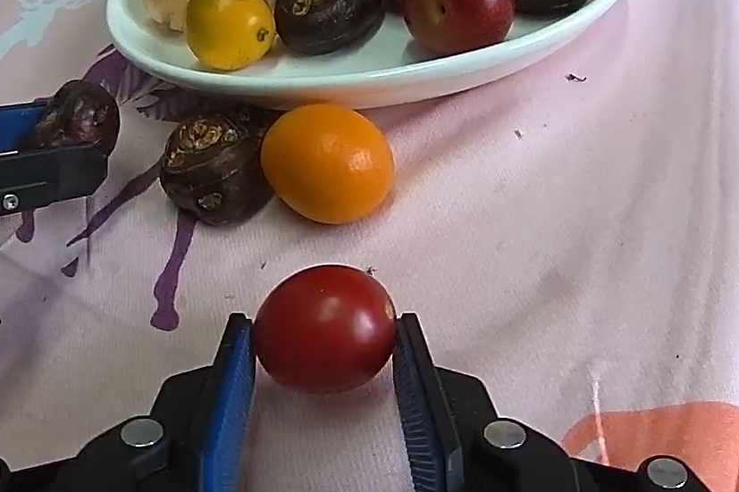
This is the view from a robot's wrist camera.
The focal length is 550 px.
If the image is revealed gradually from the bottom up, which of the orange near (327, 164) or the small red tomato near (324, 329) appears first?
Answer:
the small red tomato
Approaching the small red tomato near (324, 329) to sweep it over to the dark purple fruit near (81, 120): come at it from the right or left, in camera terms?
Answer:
right
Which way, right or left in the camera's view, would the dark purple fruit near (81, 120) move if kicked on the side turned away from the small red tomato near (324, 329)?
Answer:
right
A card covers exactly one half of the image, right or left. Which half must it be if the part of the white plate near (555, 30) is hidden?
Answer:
right
